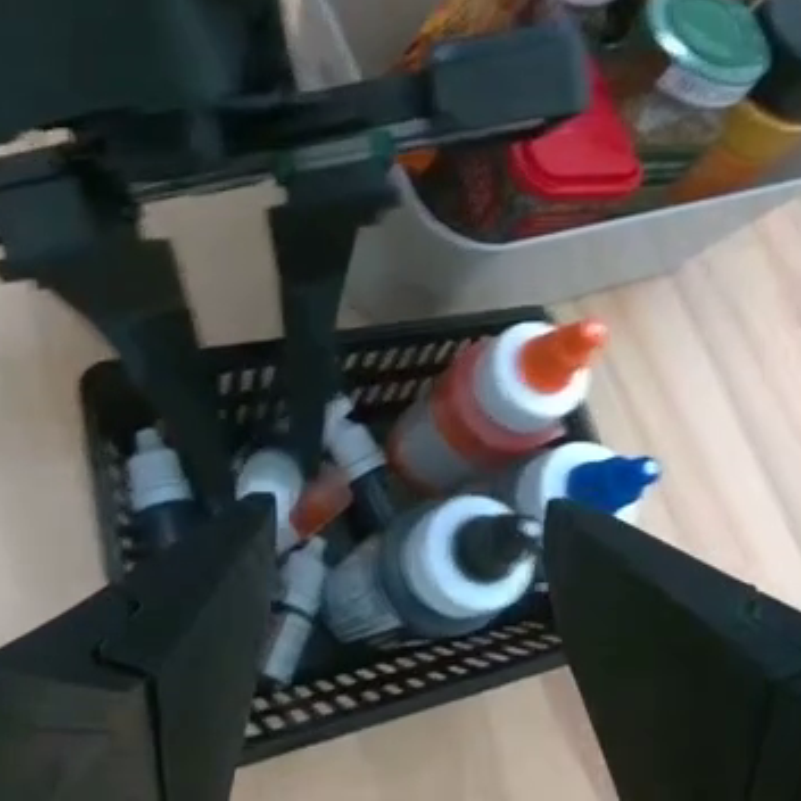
Measured in the wrist cam image, the black slatted basket seen at 385,663's vertical distance from the end effector's aim line is 4 inches down.
Using the gripper's own axes, the move from the fingertips to the orange cap seen at 567,344 is 2 inches to the right, 0 inches up and 3 inches forward.
The approach-axis offset between the TCP and the blue cap seen at 615,474 is 2 inches.
